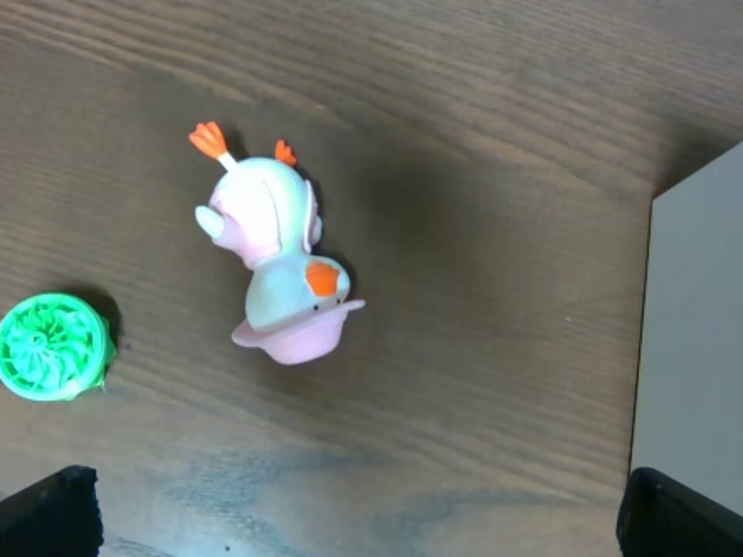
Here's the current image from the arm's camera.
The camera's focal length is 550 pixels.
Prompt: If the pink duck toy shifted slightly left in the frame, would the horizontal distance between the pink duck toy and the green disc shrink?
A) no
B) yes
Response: B

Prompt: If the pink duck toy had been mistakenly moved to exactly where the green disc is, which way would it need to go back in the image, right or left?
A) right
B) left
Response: A

